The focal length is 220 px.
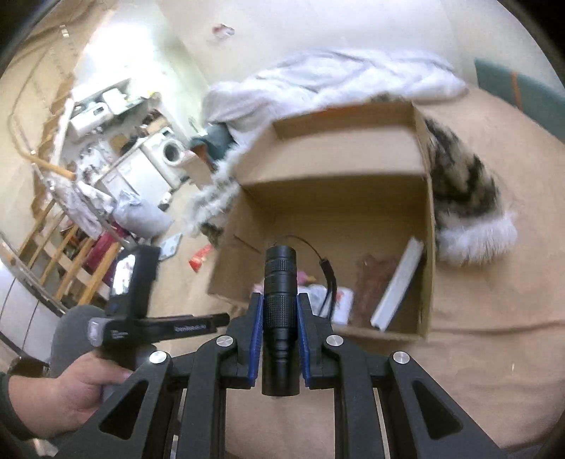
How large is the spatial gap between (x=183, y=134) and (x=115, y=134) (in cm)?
108.1

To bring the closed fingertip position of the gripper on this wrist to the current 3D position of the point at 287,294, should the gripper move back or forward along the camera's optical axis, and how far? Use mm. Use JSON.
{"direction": "back", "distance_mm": 19}

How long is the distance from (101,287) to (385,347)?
1754 millimetres

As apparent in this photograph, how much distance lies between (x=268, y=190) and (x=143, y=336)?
0.872ft

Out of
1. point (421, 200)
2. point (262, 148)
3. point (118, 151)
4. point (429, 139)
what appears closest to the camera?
point (429, 139)

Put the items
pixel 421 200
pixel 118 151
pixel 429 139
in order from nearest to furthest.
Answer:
1. pixel 429 139
2. pixel 421 200
3. pixel 118 151

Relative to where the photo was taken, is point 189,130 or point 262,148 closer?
point 262,148

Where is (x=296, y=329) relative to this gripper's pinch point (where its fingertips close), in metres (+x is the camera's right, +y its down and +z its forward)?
(0.006, 0.006, -0.027)

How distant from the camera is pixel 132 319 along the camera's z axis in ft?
0.497

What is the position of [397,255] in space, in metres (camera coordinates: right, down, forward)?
(0.166, 0.015, 0.280)

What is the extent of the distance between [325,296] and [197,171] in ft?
3.164

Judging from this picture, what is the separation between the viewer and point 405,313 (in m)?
0.244

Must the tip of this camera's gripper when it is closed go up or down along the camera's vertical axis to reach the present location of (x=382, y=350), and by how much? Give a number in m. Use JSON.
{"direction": "down", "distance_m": 0.096}

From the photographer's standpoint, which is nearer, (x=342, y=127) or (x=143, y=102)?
(x=342, y=127)

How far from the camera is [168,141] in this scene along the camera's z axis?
2509 millimetres

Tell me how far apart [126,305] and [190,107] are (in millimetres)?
3661

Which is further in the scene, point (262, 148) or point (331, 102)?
point (331, 102)

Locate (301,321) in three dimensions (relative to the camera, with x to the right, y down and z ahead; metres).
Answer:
(0.009, 0.033, 0.090)

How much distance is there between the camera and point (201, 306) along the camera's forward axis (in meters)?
0.400

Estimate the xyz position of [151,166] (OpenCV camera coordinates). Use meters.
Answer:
(-1.697, -1.026, 2.349)

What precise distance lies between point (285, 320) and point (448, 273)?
11.11 inches

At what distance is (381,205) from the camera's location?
0.290 m

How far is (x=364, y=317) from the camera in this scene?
268 millimetres

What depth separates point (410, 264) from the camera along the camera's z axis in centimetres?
23.1

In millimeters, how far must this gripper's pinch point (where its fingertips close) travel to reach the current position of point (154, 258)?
147

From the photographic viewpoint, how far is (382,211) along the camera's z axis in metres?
0.304

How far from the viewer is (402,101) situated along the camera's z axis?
0.268 meters
